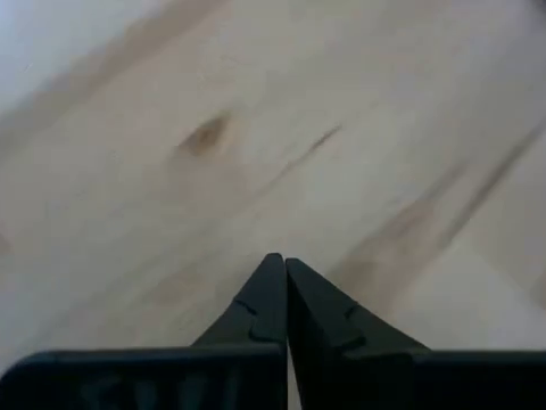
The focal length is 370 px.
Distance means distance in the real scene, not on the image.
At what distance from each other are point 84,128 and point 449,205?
128 millimetres

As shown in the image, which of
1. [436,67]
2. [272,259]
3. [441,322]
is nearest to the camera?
[272,259]

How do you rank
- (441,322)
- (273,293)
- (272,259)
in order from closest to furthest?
(273,293)
(272,259)
(441,322)

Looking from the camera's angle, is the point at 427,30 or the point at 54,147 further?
the point at 427,30

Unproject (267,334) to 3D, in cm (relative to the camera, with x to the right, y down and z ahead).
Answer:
(-0.1, 2.2, 6.3)

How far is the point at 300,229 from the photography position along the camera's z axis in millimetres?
123

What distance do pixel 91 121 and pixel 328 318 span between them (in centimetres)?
9.7

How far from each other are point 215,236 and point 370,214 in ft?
0.175

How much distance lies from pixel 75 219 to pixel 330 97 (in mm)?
96

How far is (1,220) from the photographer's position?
0.105 m

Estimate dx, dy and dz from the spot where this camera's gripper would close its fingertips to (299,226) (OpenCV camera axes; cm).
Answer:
(0.4, -1.3, 1.3)

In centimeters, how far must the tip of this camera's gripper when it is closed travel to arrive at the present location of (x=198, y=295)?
2.9

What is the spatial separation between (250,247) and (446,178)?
7.7 cm

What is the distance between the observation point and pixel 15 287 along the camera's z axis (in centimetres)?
10.2

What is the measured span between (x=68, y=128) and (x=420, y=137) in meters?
0.122

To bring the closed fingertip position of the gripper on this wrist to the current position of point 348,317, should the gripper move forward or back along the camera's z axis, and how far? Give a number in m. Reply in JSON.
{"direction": "back", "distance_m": 0.040}

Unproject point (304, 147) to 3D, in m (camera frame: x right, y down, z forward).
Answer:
(0.011, -0.020, 0.129)

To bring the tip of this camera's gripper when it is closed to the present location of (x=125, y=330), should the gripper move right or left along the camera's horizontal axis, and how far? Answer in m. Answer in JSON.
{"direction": "left", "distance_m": 0.048}

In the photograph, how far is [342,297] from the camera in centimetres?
7.9

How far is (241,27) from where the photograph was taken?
0.442 ft

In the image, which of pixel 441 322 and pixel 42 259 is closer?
pixel 42 259

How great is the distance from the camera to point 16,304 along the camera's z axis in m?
0.101

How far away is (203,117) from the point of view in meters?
0.124

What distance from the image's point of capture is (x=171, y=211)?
0.379ft

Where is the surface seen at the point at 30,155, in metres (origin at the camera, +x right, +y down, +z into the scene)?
(-0.076, -0.015, 0.111)

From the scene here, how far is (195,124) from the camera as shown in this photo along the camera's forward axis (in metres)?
0.123
